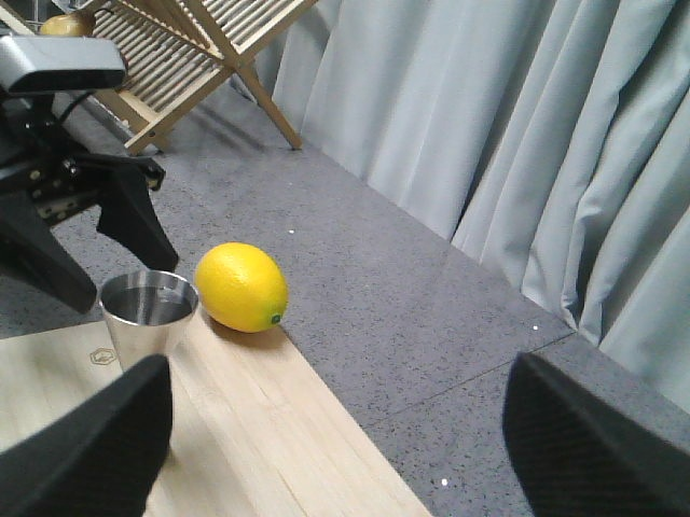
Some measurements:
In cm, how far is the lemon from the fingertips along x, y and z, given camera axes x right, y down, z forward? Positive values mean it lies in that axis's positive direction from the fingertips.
(-8.2, -0.5, 28.2)
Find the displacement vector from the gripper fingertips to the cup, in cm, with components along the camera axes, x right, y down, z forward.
(-9.6, -0.3, 13.7)
